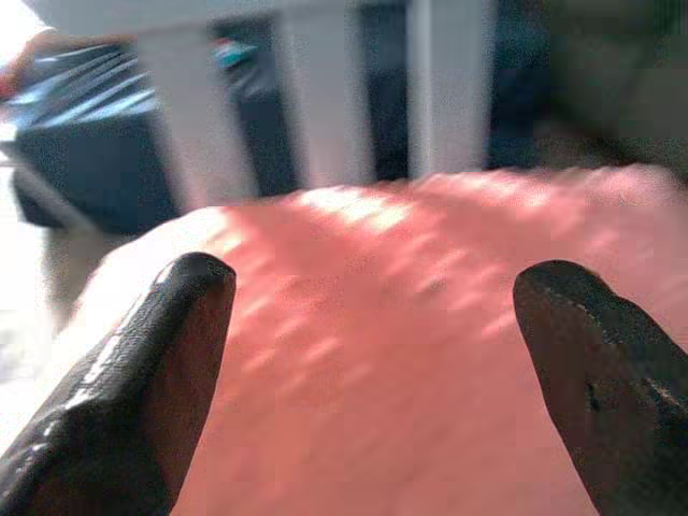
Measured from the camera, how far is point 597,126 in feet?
2.686

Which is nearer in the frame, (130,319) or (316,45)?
(130,319)

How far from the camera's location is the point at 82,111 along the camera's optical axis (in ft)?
2.025

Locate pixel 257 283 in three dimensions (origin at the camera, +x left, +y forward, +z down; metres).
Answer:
(0.045, 0.210, 0.011)

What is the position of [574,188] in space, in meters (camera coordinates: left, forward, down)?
(-0.139, 0.273, -0.045)

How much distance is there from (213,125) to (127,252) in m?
0.090

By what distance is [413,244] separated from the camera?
227mm

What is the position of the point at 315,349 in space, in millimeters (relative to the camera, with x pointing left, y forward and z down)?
(15, 185, 37)

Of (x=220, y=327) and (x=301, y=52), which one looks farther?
(x=301, y=52)

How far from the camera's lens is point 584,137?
33.48 inches

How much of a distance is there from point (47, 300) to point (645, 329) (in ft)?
2.690

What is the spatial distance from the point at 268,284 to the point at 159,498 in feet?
0.479

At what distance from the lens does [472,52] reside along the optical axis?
0.274m

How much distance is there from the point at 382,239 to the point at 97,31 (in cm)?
17.2

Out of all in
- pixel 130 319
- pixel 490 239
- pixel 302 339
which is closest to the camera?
pixel 130 319

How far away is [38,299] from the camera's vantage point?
69.5 centimetres

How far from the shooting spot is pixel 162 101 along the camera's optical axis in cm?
24.0

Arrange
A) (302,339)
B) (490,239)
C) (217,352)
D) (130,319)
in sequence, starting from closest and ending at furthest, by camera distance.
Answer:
(130,319), (217,352), (302,339), (490,239)

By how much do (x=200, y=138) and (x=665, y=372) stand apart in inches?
9.89

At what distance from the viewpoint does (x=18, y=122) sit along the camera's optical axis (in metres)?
0.618

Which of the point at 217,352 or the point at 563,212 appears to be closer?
the point at 217,352

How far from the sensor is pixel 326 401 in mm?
172
